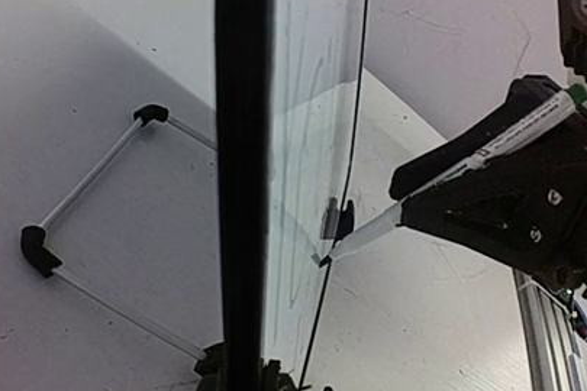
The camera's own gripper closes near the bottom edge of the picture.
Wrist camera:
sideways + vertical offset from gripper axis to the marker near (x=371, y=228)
Right by 50 mm, down by 32 mm
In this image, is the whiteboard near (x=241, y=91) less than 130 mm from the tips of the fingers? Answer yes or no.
Yes
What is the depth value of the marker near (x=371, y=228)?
199 mm
